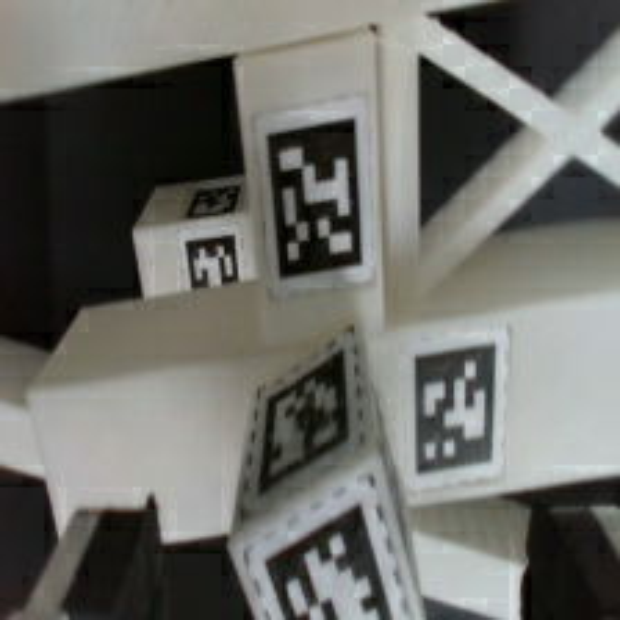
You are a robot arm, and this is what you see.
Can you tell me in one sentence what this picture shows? A close-up view from a gripper shows several white blocks and beams, some with black-and-white coded tags, against a dark background.
Of the spot at pixel (530, 78) and the spot at pixel (292, 477), which lies nearer to the camera? the spot at pixel (292, 477)
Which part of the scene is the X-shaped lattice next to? The upright white piece with a tag
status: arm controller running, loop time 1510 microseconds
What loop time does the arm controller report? 1510 microseconds
Judging by depth only, is the spot at pixel (67, 195) nearer to the viewer than the spot at pixel (391, 416)? no
What is the Euclidean distance between the slab at pixel (139, 388) and the tagged block at pixel (347, 513)? 60 millimeters
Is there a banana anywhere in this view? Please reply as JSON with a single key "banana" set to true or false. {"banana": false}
Tell me how far into the scene the tagged block at pixel (347, 513) sits, measured from the camera. 82 millimeters
